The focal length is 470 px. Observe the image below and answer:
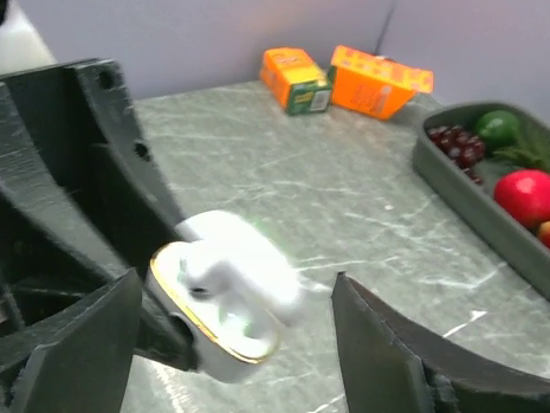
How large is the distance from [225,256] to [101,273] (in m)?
0.046

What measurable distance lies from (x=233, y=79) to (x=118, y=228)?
0.663 m

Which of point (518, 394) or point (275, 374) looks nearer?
point (518, 394)

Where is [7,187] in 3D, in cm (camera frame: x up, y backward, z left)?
(0.7, -15.5, 9.2)

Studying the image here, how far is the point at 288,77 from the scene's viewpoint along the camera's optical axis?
73.6 cm

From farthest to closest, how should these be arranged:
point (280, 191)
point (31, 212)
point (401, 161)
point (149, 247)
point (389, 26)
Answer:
point (389, 26)
point (401, 161)
point (280, 191)
point (149, 247)
point (31, 212)

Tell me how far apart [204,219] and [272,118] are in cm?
58.0

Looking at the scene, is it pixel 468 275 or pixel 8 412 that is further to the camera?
pixel 468 275

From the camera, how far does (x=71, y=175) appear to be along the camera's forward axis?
0.196m

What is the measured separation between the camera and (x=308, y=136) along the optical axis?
720 millimetres

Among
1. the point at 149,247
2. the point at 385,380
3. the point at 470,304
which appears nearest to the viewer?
the point at 385,380

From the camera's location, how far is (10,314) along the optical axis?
7.27 inches

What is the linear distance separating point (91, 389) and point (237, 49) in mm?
747

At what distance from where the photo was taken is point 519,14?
2.469ft

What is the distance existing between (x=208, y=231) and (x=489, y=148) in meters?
0.692

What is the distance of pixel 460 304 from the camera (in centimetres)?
54.8

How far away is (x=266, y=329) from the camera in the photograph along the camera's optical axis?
155mm

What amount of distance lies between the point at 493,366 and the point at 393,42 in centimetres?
97.0

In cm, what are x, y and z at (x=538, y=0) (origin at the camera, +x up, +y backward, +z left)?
(30.7, -72.4, -39.3)

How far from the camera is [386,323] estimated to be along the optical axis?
4.01 inches

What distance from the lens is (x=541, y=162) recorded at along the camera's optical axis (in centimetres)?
69.4

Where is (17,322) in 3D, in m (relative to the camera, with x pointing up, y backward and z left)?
(-0.047, -0.182, 0.106)
